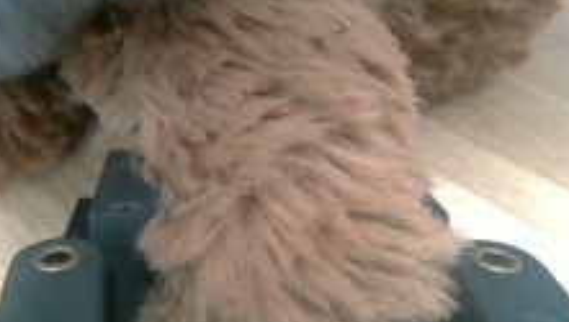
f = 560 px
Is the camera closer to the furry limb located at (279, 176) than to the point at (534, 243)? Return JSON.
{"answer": true}

